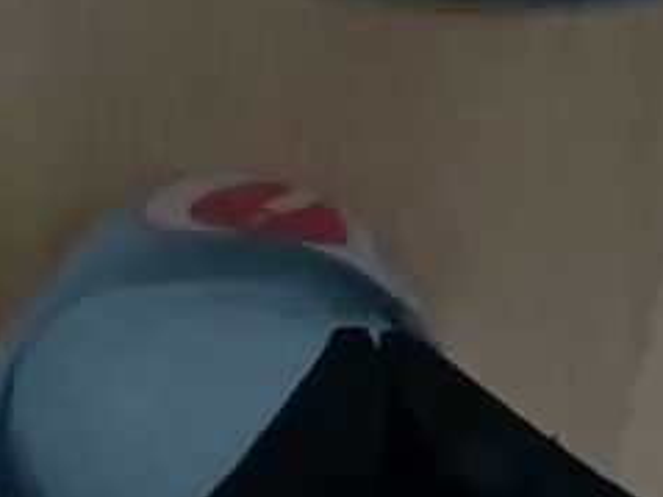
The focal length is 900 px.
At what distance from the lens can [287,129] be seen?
0.581ft

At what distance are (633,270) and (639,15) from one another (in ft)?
0.170

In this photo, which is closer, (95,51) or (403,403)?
(403,403)

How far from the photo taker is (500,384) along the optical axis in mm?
197

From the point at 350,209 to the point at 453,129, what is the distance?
26 mm

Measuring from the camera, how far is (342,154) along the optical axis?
0.587 feet

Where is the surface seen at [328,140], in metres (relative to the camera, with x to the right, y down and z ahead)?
(-0.001, -0.021, 0.178)

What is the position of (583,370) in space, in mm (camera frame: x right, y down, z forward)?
(54, 26, 196)

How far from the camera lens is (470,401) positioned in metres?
0.085

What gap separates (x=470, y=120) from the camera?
177mm

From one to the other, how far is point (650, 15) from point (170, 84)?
3.62 inches

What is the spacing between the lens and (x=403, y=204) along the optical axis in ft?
0.600

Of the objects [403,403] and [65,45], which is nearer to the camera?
[403,403]

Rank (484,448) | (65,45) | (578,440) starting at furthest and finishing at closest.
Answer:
(578,440) > (65,45) > (484,448)

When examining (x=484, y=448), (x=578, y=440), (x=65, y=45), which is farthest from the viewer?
(x=578, y=440)

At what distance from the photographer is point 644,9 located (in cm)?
16.8

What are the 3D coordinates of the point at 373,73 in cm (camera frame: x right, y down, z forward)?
(0.8, -3.4, 17.3)

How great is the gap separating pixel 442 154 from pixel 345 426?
10.9cm

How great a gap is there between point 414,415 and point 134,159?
4.40 inches

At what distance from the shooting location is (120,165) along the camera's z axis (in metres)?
0.178

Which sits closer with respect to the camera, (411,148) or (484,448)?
(484,448)

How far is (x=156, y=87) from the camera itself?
0.173 metres

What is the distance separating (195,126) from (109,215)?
0.025 metres
